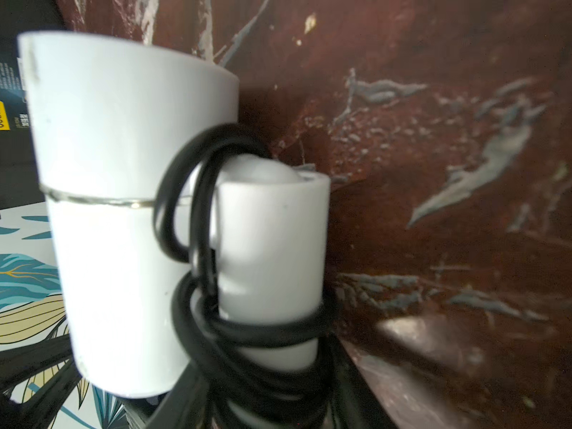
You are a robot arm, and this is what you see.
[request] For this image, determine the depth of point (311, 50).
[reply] ~8.6 cm
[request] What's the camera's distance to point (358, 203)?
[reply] ~8.8 cm
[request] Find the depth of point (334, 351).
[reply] ~8.5 cm
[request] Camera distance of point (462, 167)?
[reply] ~6.8 cm
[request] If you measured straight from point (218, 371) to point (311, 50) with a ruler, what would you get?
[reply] ~10.1 cm
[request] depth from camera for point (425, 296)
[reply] ~8.1 cm
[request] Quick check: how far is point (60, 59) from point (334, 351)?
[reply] ~11.4 cm
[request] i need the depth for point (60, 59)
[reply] ~5.8 cm
